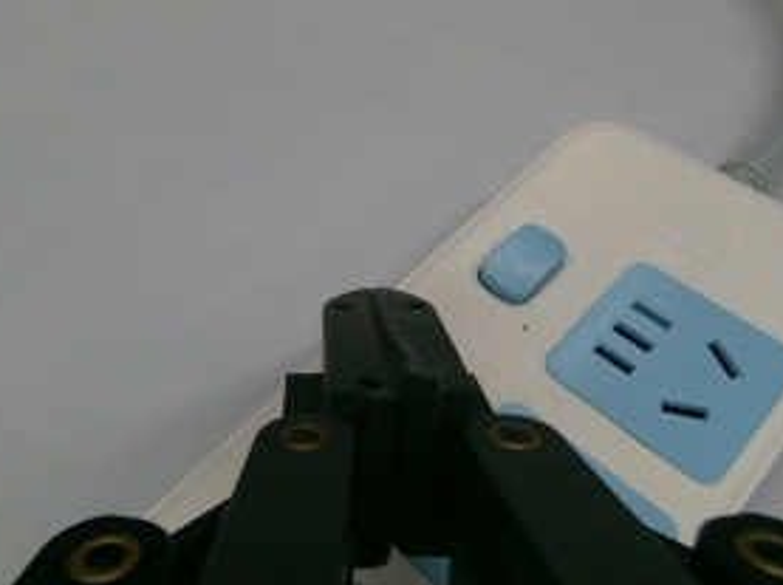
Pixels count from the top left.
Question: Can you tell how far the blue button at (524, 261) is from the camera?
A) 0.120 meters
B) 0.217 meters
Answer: A

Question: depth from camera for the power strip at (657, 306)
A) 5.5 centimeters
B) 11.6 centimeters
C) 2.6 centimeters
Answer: B

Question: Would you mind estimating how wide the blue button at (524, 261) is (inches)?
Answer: 0.4 inches

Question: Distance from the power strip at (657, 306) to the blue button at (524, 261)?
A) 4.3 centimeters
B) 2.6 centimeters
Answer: B

